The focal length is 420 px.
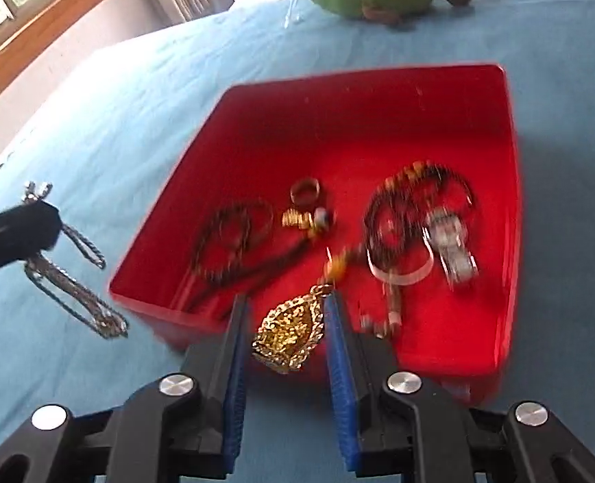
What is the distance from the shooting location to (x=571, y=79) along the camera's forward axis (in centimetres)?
31.7

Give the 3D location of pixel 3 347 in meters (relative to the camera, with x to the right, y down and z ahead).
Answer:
(-0.320, 0.126, 0.371)

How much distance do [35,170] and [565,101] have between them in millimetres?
732

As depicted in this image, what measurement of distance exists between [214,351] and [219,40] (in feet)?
2.12

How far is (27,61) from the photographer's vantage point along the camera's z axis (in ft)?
4.25

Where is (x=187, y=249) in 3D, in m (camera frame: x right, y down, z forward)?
(-0.091, 0.008, 0.344)

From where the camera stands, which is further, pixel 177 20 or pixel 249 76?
pixel 177 20

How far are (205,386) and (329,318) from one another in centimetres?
4.0

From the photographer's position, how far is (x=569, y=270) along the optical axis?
23.2cm

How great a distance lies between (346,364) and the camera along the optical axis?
0.09 meters

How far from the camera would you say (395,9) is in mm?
455

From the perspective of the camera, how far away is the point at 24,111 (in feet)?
4.34

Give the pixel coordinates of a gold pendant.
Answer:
(288, 333)

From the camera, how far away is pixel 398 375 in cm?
8.4

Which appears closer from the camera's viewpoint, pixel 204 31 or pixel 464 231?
pixel 464 231

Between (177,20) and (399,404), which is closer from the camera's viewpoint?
(399,404)

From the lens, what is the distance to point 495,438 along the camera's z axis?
2.79 inches

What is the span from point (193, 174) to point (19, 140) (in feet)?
2.10
